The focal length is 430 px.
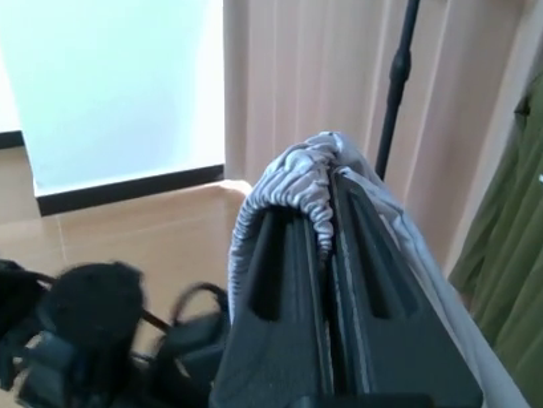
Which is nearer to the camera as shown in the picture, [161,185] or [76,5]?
[76,5]

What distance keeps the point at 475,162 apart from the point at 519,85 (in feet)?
0.554

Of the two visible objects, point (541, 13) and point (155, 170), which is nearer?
point (541, 13)

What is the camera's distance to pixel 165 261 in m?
1.535

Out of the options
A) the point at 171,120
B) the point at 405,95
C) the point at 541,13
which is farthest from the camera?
the point at 171,120

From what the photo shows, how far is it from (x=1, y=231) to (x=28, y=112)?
50.2 cm

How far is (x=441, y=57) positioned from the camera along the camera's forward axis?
82.6cm

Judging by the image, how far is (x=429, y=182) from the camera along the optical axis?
3.084 ft

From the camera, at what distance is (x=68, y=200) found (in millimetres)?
1783

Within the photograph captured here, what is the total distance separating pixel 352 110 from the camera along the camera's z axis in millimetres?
1070

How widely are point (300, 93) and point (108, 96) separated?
81.2cm

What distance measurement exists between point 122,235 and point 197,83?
67.2 centimetres

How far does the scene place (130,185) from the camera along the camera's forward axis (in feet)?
6.078

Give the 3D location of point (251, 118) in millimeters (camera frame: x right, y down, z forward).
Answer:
(-69, -304, 1549)

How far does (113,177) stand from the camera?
182.5 cm

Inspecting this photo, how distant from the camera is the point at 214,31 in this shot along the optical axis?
1668mm

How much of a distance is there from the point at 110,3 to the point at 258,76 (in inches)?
22.89

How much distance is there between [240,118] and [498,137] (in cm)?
102.9

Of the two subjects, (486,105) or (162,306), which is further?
(162,306)

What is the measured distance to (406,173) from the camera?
99.0 cm

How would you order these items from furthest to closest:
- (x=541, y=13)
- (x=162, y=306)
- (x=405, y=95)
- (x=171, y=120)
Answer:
(x=171, y=120), (x=162, y=306), (x=405, y=95), (x=541, y=13)

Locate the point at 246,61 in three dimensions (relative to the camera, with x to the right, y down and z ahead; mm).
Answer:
(-84, -482, 1465)

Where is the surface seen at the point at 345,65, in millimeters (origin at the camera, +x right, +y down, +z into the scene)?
(180, -333, 1033)
